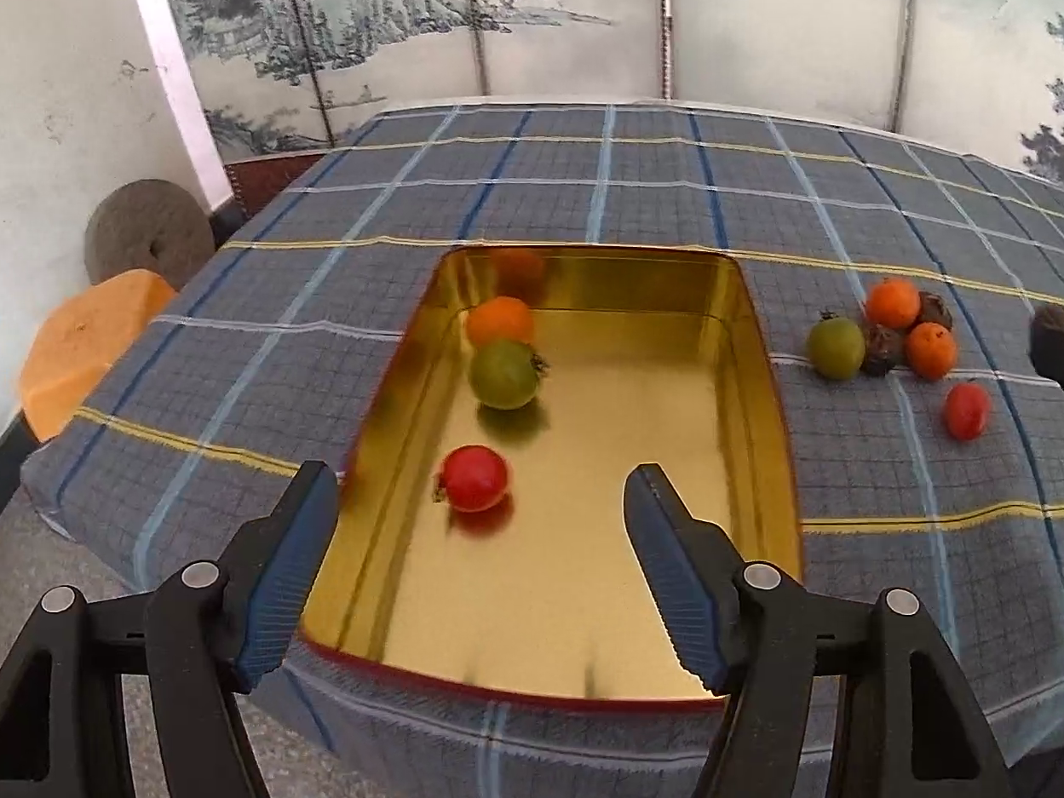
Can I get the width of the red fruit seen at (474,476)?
3.0 cm
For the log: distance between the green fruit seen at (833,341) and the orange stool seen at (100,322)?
94.9 cm
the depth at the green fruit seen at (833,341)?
24.1 cm
